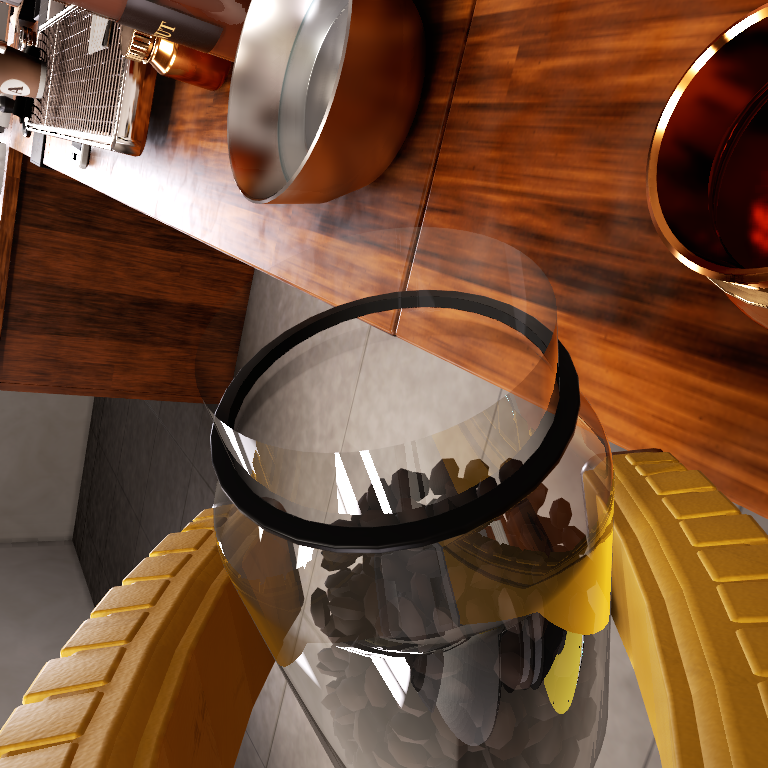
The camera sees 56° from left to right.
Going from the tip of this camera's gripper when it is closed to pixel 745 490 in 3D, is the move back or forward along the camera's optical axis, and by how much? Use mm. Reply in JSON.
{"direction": "forward", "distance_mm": 67}

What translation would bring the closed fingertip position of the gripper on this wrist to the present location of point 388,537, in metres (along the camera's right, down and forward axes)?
(-0.011, -0.015, -0.069)

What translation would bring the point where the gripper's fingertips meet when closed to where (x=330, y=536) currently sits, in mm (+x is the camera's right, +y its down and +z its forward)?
(-19, -15, -67)

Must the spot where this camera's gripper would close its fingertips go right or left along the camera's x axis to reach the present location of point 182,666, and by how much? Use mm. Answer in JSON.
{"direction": "left", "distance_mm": 41}

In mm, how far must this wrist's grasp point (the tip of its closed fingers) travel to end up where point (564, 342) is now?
158

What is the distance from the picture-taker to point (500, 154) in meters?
0.341

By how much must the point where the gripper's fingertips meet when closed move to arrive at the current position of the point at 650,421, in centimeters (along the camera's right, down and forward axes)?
(8.4, -2.2, 9.8)

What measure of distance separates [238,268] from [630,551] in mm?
2830

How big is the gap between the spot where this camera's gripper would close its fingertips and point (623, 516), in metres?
0.047

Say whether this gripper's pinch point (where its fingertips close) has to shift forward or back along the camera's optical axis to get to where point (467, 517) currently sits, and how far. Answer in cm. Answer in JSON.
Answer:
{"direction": "back", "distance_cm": 6.9}

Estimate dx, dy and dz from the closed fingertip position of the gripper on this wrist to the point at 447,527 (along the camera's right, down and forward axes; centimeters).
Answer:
(-0.4, -1.7, -6.9)

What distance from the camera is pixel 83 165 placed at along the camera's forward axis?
1170 millimetres

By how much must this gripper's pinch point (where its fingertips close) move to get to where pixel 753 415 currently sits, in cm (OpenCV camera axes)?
(10.5, -2.5, 6.6)

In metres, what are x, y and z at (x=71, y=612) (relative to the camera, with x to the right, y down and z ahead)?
(-1.932, 1.413, 4.497)

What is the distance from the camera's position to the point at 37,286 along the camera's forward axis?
8.185ft

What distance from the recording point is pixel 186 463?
3368mm

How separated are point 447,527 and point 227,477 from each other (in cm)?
3.5

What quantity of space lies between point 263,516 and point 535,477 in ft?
0.125

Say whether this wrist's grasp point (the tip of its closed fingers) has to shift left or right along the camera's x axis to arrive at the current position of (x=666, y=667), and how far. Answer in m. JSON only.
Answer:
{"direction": "right", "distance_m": 0.022}

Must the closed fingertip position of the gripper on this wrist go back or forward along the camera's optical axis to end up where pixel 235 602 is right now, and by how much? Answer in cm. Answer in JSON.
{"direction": "back", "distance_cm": 3.0}
